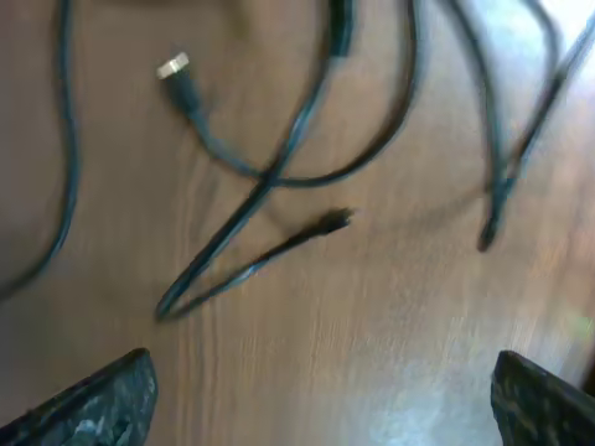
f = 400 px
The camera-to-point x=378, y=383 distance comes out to 31.6 centimeters.
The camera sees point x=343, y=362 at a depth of 30.8 centimeters.
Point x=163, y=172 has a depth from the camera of 25.4 centimeters.
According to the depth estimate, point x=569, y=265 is 28.3 centimeters from the camera.
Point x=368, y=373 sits 31.2 centimeters from the camera.
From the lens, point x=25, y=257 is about 27.2 centimeters away.
